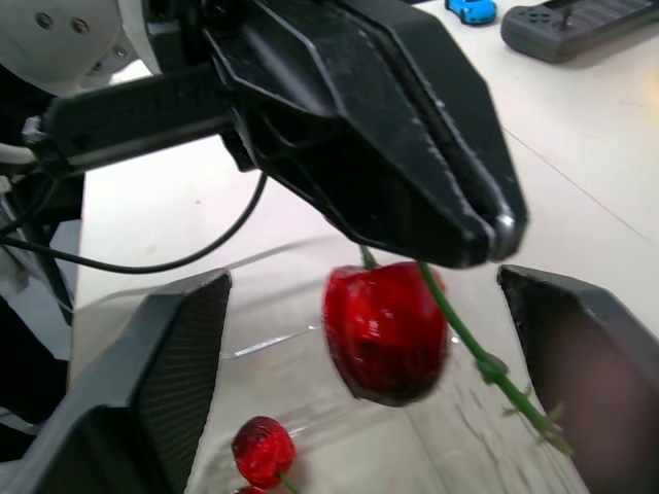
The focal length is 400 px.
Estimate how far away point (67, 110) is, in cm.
9.6
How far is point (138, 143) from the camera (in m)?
0.105
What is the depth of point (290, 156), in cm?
7.7
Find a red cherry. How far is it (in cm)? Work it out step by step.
Pixel: (262, 447)
Edges: (241, 473), (285, 429)
Size in pixels = sqrt((285 - 241)^2 + (473 - 429)^2) = 62 px
Actual size: about 3.0 cm
Depth = focal length * actual size / size in pixels = 400 * 3.0 / 62 = 19.4 cm
